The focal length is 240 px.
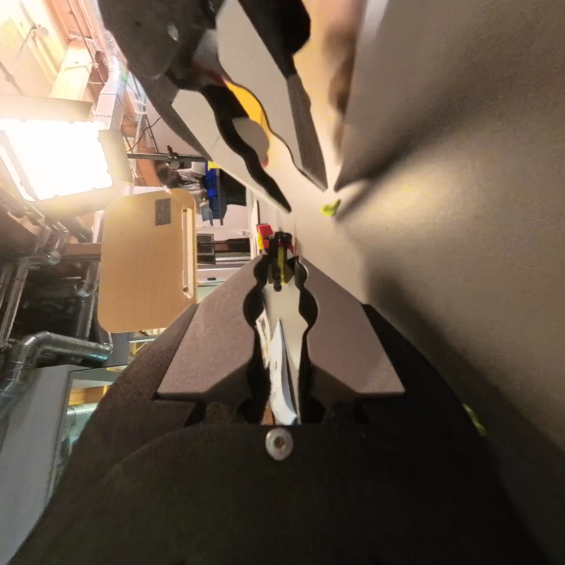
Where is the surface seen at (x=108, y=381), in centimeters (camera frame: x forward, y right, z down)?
(310.6, -228.1, 129.4)

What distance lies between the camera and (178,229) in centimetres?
56.9

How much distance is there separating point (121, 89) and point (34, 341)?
4827mm

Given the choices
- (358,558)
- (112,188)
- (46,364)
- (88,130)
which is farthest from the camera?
(46,364)

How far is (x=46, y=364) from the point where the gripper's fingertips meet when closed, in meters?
3.60

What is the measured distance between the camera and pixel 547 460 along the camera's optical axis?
0.183ft

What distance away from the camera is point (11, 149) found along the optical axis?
63.0 cm

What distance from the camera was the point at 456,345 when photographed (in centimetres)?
7.7

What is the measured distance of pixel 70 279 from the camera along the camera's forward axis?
298.2 cm

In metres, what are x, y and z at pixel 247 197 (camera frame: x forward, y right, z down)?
(0.808, -0.120, -0.291)

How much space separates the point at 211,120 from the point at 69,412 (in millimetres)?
4167

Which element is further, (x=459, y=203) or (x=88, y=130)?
(x=88, y=130)

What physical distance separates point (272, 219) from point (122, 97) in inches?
242.80

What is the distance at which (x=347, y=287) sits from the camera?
0.482 feet

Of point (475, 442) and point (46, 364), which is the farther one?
point (46, 364)

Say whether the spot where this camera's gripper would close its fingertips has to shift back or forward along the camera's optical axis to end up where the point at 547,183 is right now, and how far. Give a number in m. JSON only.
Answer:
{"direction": "back", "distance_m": 0.098}

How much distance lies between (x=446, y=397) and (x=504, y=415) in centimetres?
1.7

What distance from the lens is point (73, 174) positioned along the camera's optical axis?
778 millimetres

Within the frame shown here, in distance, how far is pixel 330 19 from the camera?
0.507ft

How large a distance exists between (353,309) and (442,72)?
0.279ft

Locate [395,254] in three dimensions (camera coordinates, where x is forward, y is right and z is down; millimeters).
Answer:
(104, 49, -12)

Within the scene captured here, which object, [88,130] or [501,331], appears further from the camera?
[88,130]

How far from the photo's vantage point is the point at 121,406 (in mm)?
60

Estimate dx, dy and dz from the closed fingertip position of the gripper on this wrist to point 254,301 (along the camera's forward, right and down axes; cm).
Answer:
(-5.1, -1.2, 2.3)

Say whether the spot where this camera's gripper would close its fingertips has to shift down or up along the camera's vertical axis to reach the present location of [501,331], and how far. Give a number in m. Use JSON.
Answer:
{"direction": "down", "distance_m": 0.029}

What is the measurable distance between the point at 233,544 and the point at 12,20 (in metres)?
5.82

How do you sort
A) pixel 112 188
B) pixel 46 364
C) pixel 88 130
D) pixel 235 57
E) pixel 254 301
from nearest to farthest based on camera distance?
pixel 254 301
pixel 235 57
pixel 88 130
pixel 112 188
pixel 46 364
